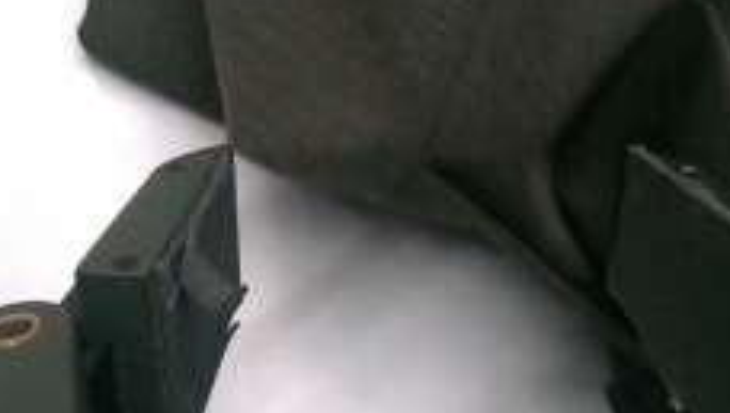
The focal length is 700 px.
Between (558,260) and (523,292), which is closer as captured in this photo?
(558,260)

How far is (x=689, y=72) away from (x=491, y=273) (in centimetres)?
7.3

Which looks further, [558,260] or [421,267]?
[421,267]

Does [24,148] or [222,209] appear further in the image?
[24,148]

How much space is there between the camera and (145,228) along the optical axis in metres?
0.080

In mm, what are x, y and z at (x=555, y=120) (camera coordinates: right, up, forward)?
(28, 13, 102)

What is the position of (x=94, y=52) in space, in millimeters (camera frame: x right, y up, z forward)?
(-64, 37, 162)

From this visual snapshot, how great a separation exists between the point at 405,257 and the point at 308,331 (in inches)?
1.13

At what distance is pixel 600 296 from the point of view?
116 millimetres

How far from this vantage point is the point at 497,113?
4.16 inches

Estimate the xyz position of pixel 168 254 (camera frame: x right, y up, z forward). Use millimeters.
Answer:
(-21, -5, 75)

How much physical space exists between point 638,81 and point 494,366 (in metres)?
0.076

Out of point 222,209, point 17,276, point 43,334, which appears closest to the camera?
point 43,334

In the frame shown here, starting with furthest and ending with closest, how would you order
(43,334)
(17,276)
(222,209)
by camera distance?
1. (17,276)
2. (222,209)
3. (43,334)

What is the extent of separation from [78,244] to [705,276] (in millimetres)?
117

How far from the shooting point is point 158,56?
160mm

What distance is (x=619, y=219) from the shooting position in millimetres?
102

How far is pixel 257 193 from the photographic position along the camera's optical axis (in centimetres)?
15.8

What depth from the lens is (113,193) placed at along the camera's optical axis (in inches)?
5.88

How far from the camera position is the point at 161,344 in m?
0.074

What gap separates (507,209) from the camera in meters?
0.111
